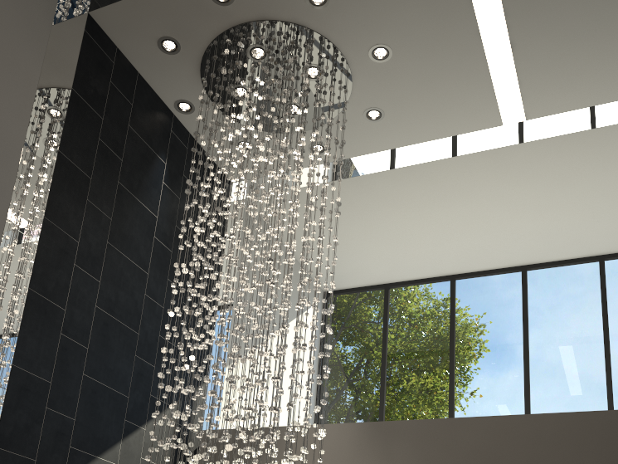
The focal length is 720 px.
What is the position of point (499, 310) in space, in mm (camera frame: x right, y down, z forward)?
(2321, 945, 8774)

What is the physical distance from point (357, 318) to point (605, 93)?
419cm

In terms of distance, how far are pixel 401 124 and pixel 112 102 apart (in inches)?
101

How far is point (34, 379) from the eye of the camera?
4720mm

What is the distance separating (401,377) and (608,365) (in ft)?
7.76

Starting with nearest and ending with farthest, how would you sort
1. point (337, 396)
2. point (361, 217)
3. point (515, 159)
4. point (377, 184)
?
point (515, 159)
point (377, 184)
point (361, 217)
point (337, 396)

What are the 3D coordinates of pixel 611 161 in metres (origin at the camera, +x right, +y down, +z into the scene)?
(2.87, -0.63, 7.19)

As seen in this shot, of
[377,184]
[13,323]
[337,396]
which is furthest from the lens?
[337,396]

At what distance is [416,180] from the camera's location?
25.1 ft

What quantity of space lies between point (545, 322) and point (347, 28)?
4.30 meters

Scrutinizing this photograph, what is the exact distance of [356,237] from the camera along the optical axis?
866 cm

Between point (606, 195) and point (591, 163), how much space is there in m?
0.60

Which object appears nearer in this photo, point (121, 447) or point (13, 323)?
point (13, 323)

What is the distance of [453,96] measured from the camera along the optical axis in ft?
21.7

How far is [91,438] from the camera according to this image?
5102mm

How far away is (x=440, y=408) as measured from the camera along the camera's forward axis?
840cm

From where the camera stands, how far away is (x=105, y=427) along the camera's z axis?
17.3ft

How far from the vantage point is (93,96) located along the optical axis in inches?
235

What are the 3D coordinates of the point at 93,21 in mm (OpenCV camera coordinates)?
(-1711, -1617, 6155)

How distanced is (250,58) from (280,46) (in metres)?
0.29

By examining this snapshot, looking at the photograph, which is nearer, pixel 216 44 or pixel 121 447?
pixel 121 447

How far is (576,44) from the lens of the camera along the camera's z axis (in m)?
6.06

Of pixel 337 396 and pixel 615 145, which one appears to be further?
pixel 337 396
